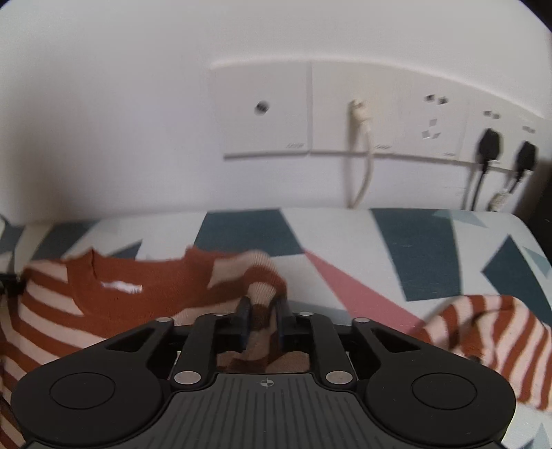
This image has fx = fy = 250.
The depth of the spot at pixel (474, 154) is 208 millimetres.
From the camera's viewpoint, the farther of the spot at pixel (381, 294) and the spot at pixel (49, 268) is the spot at pixel (49, 268).
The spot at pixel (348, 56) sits 170 millimetres from the camera.
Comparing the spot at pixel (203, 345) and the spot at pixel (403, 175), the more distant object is the spot at pixel (403, 175).
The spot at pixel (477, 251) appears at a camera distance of 202 millimetres.
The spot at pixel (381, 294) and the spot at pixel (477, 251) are 139 millimetres apart.
